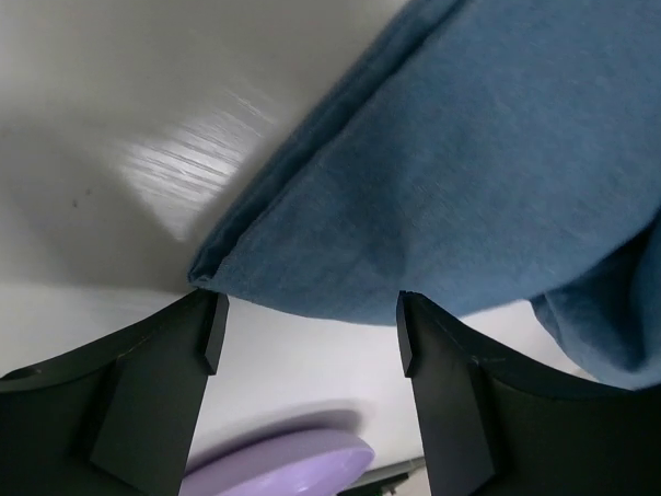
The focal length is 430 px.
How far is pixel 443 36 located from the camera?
0.104m

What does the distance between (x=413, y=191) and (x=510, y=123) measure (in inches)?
1.41

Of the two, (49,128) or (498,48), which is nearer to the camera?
(49,128)

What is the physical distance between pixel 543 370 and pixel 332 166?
0.072m

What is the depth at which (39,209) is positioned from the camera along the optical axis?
99 millimetres

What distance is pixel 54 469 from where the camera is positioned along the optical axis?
64 millimetres

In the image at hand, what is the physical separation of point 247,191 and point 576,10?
0.323ft

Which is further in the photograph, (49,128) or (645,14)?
(645,14)

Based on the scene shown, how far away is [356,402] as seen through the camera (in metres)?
0.310

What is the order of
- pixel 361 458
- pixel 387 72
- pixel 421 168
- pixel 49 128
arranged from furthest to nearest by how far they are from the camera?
pixel 361 458, pixel 421 168, pixel 387 72, pixel 49 128

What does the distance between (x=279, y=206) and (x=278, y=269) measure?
2.5cm

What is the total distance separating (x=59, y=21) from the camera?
7.5 centimetres

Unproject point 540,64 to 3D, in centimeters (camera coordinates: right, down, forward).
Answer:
(5.9, -5.2, 12.0)

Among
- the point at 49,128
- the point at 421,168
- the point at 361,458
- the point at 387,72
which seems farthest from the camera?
the point at 361,458

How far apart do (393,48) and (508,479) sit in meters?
0.093

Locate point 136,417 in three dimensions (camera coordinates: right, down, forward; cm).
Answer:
(-4.0, 3.5, 8.7)

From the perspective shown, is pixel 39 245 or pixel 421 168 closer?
pixel 39 245

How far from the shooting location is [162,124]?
96 millimetres

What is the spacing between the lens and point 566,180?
160 mm

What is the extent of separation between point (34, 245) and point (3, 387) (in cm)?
5.6

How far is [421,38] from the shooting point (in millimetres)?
104

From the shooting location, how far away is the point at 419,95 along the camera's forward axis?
0.114 m

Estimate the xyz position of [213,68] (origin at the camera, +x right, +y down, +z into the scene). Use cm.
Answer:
(-2.5, -3.9, 9.2)
